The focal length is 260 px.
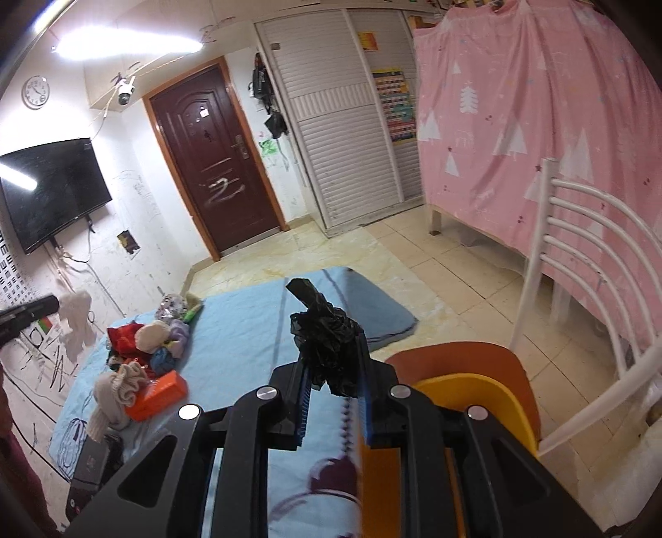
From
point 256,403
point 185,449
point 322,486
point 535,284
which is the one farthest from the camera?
point 535,284

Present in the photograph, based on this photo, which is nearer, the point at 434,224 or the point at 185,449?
the point at 185,449

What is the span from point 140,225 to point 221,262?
0.980 meters

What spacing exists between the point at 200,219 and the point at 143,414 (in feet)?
8.356

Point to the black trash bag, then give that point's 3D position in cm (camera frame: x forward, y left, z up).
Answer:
[326, 331], at (11.1, 0.3, -2.2)

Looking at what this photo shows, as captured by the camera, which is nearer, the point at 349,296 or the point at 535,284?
the point at 349,296

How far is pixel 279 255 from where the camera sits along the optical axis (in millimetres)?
2217

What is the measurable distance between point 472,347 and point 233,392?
543 mm

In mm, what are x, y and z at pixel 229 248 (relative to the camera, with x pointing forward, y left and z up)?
(2611, 1123, 372)

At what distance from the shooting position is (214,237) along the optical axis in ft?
8.179

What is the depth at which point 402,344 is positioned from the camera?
1.115m

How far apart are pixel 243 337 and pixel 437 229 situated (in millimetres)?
1782

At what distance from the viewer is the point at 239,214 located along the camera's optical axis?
2.463 metres

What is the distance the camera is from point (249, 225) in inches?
100.53

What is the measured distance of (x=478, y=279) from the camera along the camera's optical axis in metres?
1.278

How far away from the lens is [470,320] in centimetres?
108.9

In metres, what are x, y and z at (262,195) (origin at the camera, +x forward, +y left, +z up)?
(2.429, 0.715, 0.894)

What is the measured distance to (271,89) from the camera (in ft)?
4.802
